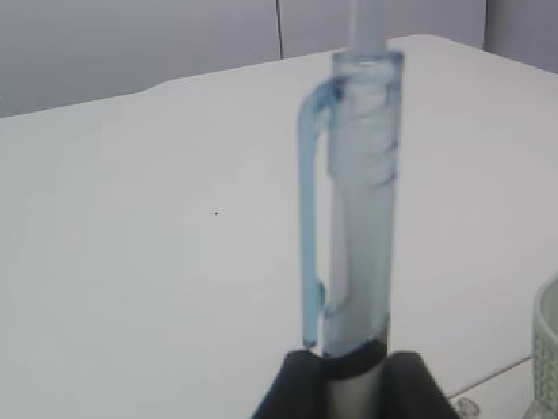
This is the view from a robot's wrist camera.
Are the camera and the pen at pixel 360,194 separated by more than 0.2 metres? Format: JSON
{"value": false}
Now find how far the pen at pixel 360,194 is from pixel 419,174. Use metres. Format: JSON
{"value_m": 0.484}
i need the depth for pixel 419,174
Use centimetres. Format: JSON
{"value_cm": 56.8}
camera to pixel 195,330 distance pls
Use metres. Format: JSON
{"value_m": 0.401}
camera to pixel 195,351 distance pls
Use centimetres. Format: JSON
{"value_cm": 38.4}
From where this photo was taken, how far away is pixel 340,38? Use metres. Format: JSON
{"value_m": 1.032}
